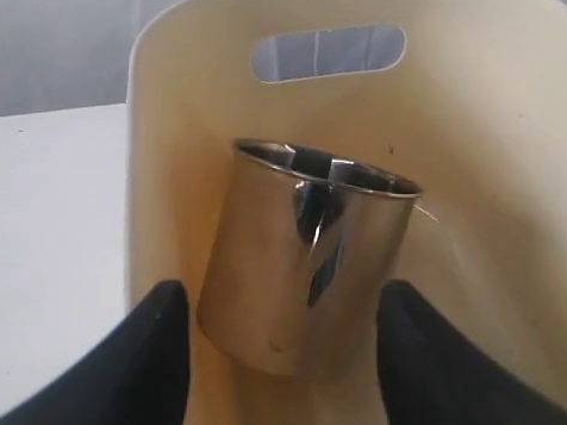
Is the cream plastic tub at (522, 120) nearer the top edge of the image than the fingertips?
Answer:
Yes.
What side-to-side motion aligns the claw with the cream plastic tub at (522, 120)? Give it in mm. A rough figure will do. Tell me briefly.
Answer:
Looks like 110 millimetres right.
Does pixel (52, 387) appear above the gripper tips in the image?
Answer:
No.
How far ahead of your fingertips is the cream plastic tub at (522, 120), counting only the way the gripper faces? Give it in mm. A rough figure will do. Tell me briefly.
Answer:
157 millimetres along the approach axis.
